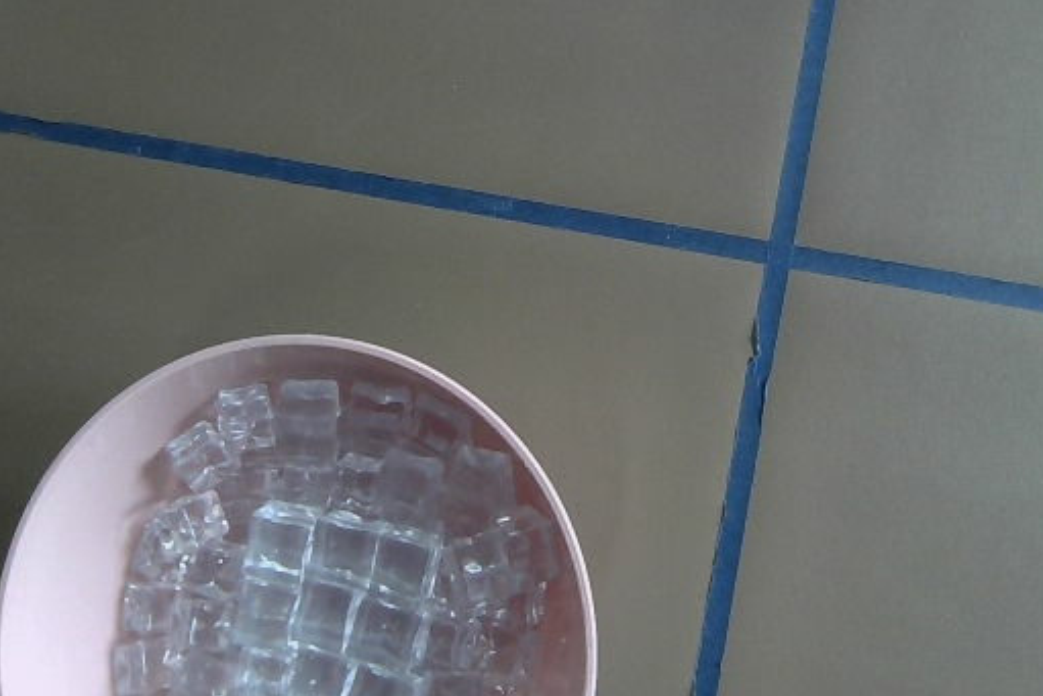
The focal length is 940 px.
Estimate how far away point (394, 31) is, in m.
0.42
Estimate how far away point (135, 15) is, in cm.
43.3
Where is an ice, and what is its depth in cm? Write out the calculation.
Position in the image: (139, 664)
Endpoints: (113, 667), (168, 667)
Size in the image = 168 − 113 = 55 px
True size ≈ 2.1 cm
Distance from the camera = focal length × true size ÷ size in the image = 940 × 2.1 ÷ 55 = 35.9 cm
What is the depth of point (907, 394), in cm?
39.3
